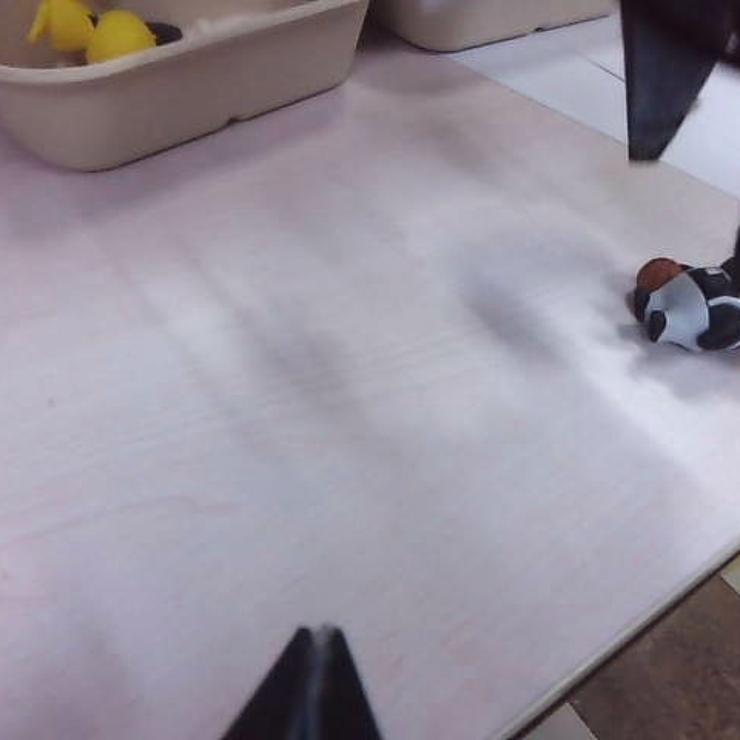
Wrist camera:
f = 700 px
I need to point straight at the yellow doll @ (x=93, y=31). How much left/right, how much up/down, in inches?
4 inches to the left and 2 inches up
